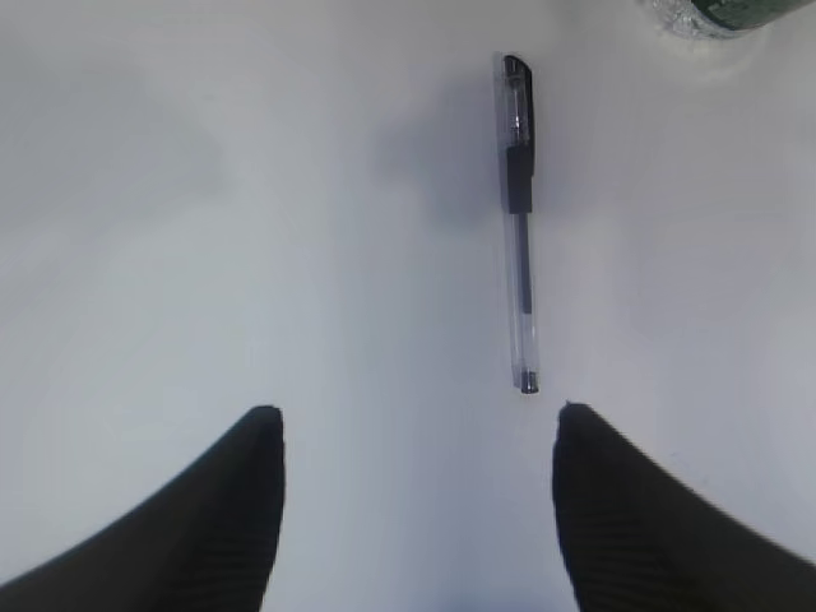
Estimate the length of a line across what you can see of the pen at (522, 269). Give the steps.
Physical span ≈ 15.1 cm
Opposite edges: (518, 57), (525, 394)
Apparent span = √((525 − 518)² + (394 − 57)²) = 337 px
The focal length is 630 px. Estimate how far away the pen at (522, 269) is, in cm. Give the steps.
Depth = focal length × physical span ÷ apparent span = 630 × 15.1 ÷ 337 = 28.2 cm
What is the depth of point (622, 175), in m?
0.293
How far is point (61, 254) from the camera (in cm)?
25.7
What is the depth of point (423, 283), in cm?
28.2
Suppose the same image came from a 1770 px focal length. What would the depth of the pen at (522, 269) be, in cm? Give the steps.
Depth = focal length × physical span ÷ apparent span = 1770 × 15.1 ÷ 337 = 79.3 cm
